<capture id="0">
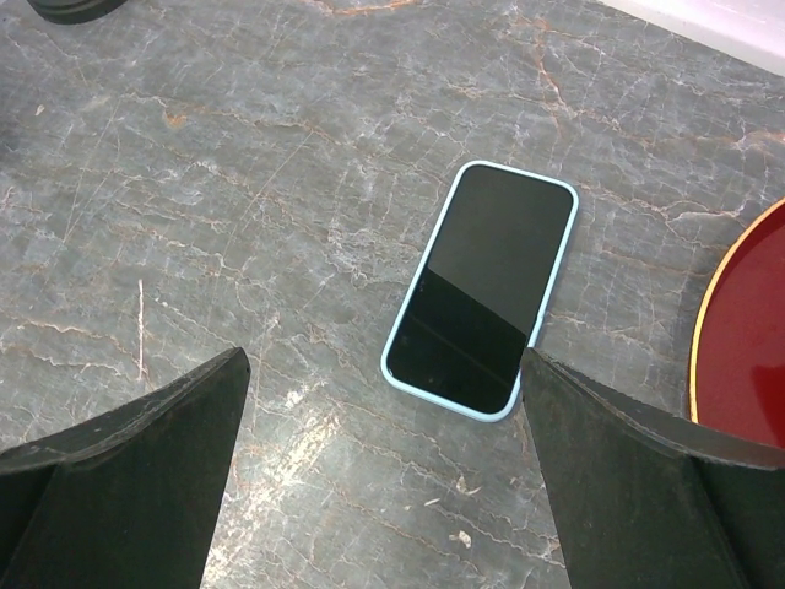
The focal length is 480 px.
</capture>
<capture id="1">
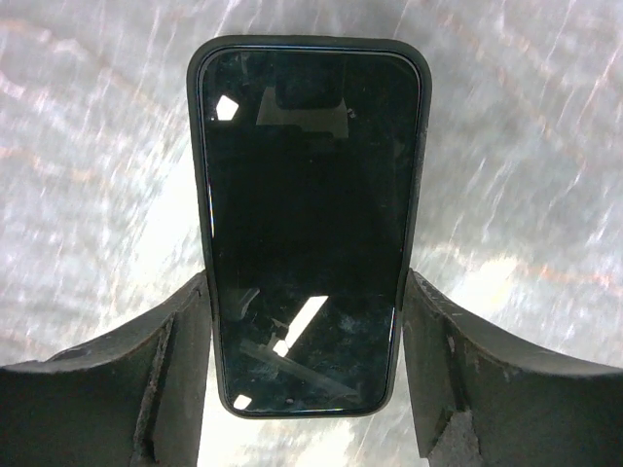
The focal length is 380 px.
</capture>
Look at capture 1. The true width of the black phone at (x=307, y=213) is 2.9 inches.
